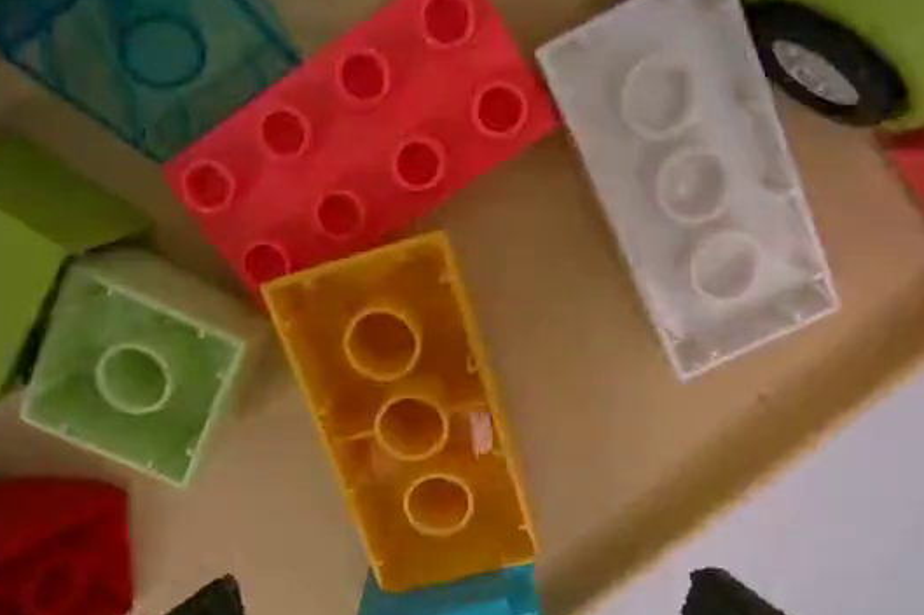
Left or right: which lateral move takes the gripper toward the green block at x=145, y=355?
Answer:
left
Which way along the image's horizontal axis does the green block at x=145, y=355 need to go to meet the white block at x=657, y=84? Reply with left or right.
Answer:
right
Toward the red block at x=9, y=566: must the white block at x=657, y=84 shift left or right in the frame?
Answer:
left
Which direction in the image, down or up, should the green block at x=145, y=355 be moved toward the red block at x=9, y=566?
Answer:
down
